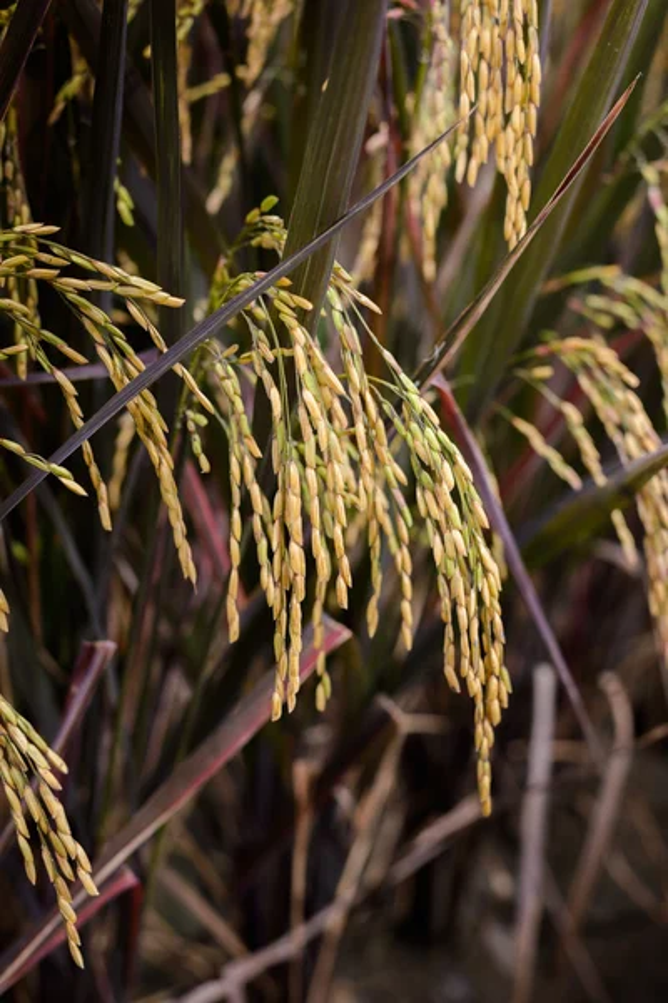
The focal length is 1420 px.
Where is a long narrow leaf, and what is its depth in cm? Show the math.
Location: (513, 256)
Opposite edges: (420, 383), (633, 82)
Size in the image = sqrt((633 - 420)^2 + (383 - 82)^2) = 369 px
Physical size ≈ 10.5 cm
Distance = focal length * physical size / size in the image = 1420 * 10.5 / 369 = 40.4 cm
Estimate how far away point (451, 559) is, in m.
0.352
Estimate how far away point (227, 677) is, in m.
0.470
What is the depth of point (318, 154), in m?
0.367
